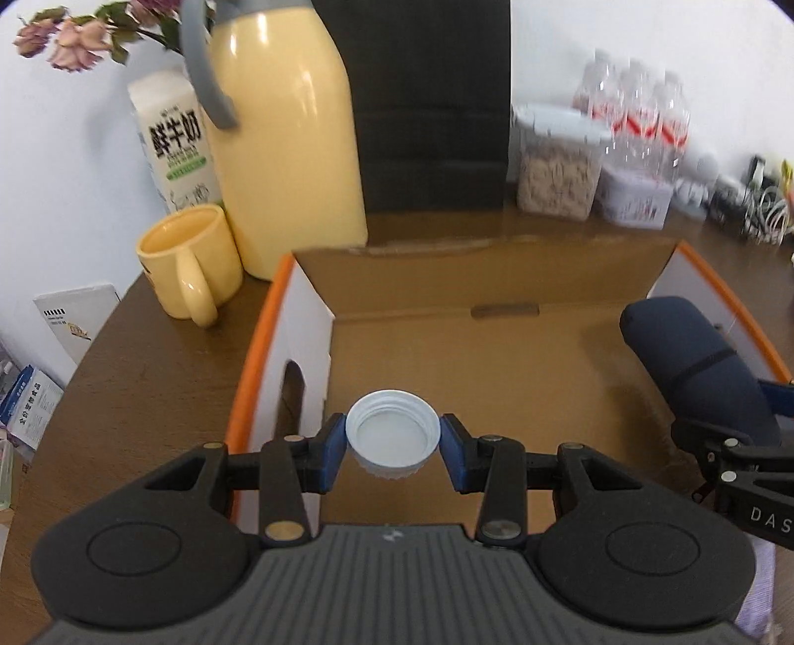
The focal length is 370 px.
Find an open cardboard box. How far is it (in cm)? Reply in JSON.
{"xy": [496, 347], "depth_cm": 27.0}
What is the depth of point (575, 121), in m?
0.358
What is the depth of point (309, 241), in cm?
32.6
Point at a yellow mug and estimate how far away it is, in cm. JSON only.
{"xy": [191, 258], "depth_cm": 26.7}
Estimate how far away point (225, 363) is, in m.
0.276
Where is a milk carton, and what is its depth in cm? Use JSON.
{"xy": [170, 139], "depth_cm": 31.7}
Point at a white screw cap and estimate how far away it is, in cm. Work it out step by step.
Location: (393, 430)
Edge pixels: (359, 461), (425, 400)
Apparent span = sqrt((425 - 359)^2 + (461 - 400)^2) = 90 px
Physical span ≈ 3.3 cm
Distance = focal length * physical span / apparent span = 370 * 3.3 / 90 = 13.6 cm
